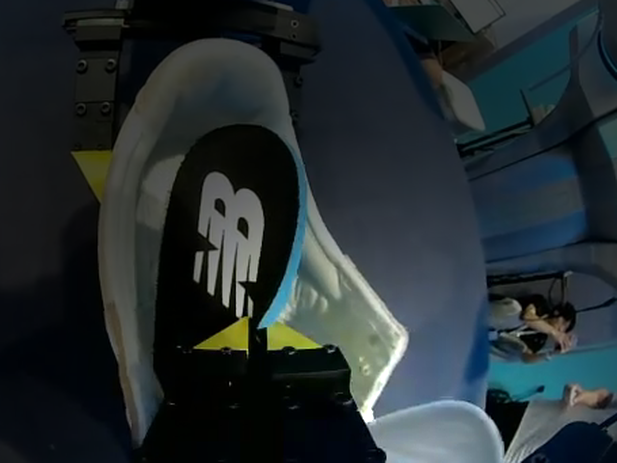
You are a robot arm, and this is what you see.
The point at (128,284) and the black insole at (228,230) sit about 0.040 m from each other.
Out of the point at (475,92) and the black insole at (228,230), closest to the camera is the black insole at (228,230).
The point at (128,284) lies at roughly 0.076 m from the camera.
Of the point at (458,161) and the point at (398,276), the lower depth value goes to the point at (398,276).
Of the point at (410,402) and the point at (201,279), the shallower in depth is the point at (201,279).
